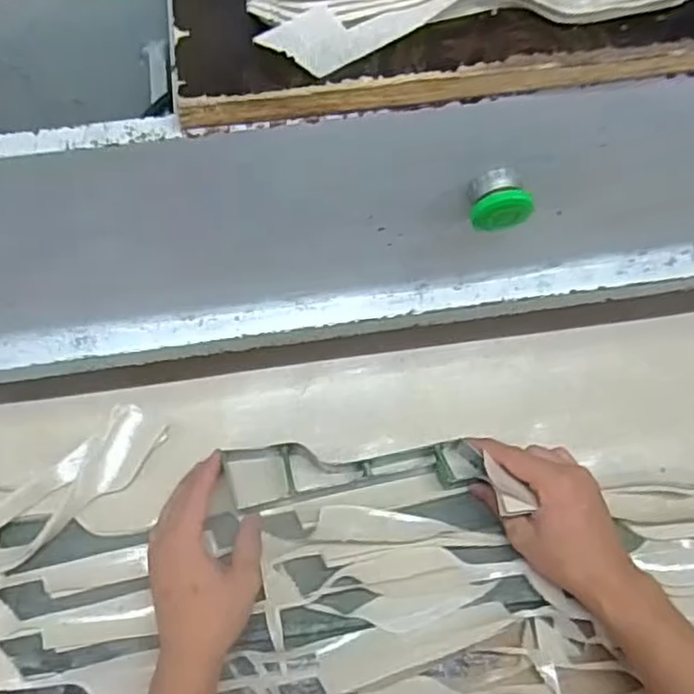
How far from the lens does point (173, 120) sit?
349mm

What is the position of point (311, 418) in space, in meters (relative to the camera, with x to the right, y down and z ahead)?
(-0.031, 0.063, 0.592)

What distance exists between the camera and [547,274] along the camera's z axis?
1.789 ft

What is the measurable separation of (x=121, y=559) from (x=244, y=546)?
0.104 metres

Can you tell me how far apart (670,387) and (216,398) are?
1.325ft

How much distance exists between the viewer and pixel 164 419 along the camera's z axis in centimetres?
58.5

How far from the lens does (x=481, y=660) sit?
525 millimetres

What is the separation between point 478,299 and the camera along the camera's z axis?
0.538 metres

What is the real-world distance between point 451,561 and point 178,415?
25.9 cm

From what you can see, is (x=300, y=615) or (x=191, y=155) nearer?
(x=300, y=615)

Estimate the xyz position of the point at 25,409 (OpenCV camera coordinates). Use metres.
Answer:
(-0.278, 0.054, 0.573)

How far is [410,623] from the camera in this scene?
0.525 metres

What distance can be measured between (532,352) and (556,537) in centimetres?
17.5

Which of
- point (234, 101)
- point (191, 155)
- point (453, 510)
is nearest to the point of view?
point (234, 101)

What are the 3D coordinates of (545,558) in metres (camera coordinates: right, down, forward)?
(0.149, 0.159, 0.516)

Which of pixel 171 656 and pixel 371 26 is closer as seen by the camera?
pixel 371 26

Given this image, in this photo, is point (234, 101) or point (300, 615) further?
point (300, 615)

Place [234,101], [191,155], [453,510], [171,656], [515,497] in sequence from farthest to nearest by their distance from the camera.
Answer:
[191,155]
[453,510]
[515,497]
[171,656]
[234,101]

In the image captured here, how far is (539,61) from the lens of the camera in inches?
13.65

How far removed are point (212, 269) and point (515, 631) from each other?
0.480 m

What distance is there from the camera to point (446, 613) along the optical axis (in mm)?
528

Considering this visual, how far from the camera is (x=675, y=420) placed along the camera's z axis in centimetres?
60.5

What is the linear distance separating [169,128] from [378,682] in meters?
0.416
